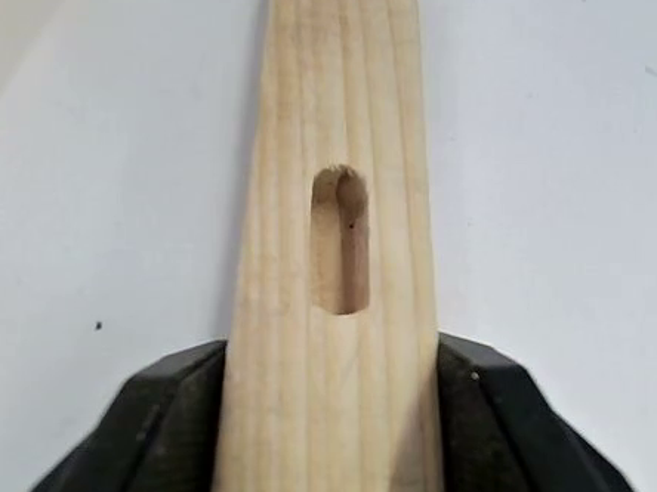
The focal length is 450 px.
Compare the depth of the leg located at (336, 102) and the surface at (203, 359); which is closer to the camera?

the surface at (203, 359)

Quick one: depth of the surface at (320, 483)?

~7.0 centimeters

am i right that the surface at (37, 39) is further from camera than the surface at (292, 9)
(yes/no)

yes

